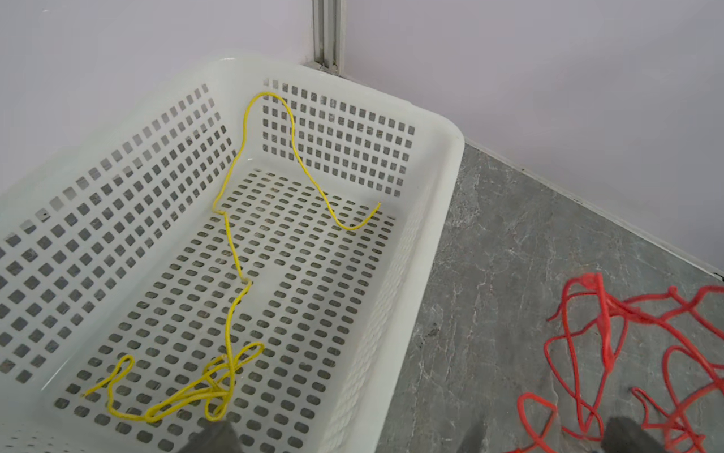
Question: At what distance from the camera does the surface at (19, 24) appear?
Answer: Roughly 35.5 cm.

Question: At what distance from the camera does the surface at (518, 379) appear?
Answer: Roughly 31.5 cm.

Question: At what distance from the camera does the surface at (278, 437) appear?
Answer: Roughly 28.4 cm.

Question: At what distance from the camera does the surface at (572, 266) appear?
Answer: Roughly 39.2 cm.

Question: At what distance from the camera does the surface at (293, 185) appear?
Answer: Roughly 43.1 cm.

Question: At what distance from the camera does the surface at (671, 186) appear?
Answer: Roughly 43.6 cm.

